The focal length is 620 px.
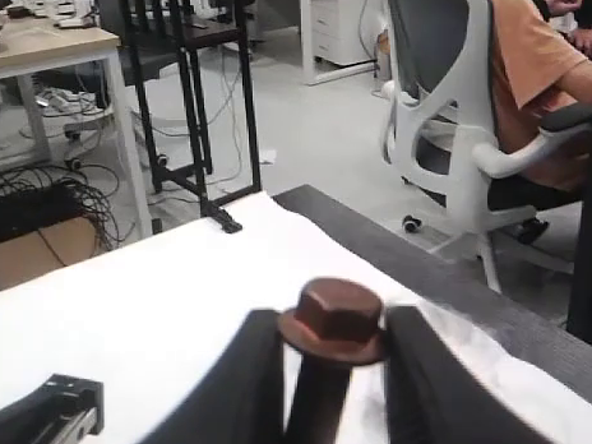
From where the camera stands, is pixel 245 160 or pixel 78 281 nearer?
pixel 78 281

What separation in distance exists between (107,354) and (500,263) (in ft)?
5.145

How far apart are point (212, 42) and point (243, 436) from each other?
2.204m

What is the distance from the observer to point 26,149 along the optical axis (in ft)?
9.586

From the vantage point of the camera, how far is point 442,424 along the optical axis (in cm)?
7.9

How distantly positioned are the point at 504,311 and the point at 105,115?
2.653m

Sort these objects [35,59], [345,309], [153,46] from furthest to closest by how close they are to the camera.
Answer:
[153,46] > [35,59] > [345,309]

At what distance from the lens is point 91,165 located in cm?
273.1

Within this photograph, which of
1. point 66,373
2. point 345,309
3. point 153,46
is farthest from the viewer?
point 153,46

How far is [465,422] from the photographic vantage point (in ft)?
0.258

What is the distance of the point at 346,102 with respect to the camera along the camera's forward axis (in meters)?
3.401

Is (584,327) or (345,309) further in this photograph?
(584,327)

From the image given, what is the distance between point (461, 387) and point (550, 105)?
1.390 metres

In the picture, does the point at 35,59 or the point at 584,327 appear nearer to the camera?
the point at 584,327

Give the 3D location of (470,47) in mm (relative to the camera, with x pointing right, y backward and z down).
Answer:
(362, -1268, -362)

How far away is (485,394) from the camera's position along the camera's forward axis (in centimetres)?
8.6

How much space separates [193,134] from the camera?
7.356 ft

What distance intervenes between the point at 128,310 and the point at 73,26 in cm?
156.9

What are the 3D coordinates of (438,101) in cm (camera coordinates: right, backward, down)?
(32.8, -141.7, -27.8)

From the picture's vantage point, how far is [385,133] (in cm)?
160.6

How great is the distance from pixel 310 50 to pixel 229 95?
0.713 meters

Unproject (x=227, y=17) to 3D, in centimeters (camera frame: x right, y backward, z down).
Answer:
(-25.0, -227.0, -75.0)

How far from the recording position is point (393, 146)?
1.586 meters
